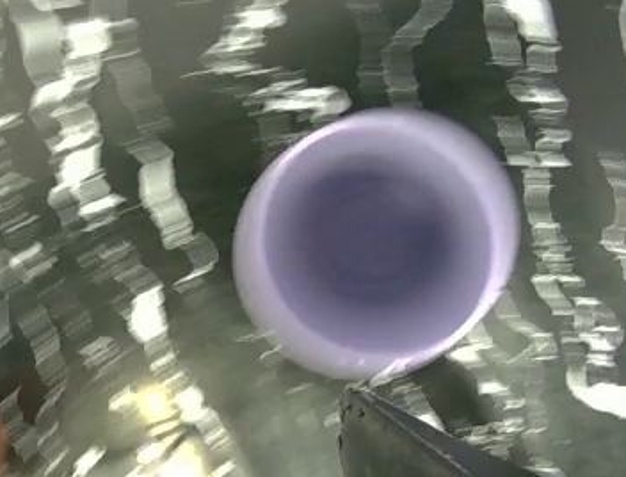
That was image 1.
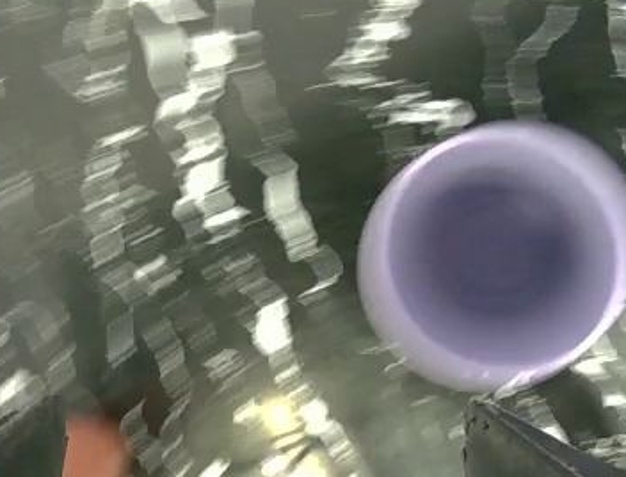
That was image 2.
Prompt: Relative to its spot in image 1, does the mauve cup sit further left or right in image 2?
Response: right

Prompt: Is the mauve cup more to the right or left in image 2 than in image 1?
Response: right

